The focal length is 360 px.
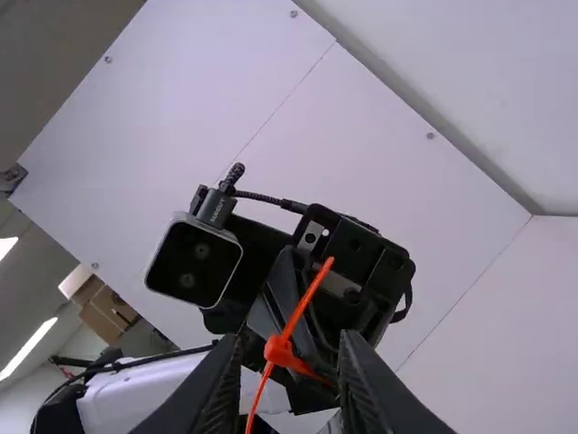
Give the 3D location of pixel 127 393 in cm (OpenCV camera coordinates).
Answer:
(-13.4, 14.3, 29.0)

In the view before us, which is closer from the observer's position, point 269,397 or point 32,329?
point 269,397

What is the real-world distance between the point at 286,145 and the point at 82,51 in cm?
188.7

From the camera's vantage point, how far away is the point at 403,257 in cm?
18.6

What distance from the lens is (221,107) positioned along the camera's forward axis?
0.80m

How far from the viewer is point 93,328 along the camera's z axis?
2728 millimetres

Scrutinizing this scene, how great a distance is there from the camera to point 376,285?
0.19 m

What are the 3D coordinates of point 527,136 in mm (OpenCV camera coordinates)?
(434, -155, 641)

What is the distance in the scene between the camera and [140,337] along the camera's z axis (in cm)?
178.3

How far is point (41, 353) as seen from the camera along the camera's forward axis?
3997mm

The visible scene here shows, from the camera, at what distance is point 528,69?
1.703 feet

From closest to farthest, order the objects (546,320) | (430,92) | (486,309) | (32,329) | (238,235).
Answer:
(238,235) → (546,320) → (486,309) → (430,92) → (32,329)

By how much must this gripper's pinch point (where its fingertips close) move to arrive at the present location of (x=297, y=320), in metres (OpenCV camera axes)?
(0.002, 0.004, 0.042)

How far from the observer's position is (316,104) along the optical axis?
800mm

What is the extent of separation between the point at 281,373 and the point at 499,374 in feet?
1.72

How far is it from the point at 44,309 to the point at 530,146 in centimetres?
446.8

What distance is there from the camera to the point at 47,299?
366.5cm

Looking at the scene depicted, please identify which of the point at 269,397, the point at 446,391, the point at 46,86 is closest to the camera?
the point at 269,397

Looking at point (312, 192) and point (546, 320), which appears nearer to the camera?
point (546, 320)

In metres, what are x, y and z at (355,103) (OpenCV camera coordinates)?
(0.148, -0.266, 0.801)

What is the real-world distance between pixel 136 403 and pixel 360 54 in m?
0.80

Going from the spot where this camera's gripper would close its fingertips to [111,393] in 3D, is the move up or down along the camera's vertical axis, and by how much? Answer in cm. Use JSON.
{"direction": "down", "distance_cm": 10.8}

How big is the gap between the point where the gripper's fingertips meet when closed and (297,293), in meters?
0.06

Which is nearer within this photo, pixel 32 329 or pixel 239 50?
pixel 239 50

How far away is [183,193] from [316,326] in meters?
0.72

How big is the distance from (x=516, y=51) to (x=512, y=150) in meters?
0.26

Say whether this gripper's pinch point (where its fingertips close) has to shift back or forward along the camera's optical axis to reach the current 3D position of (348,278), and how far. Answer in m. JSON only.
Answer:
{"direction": "forward", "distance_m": 0.089}
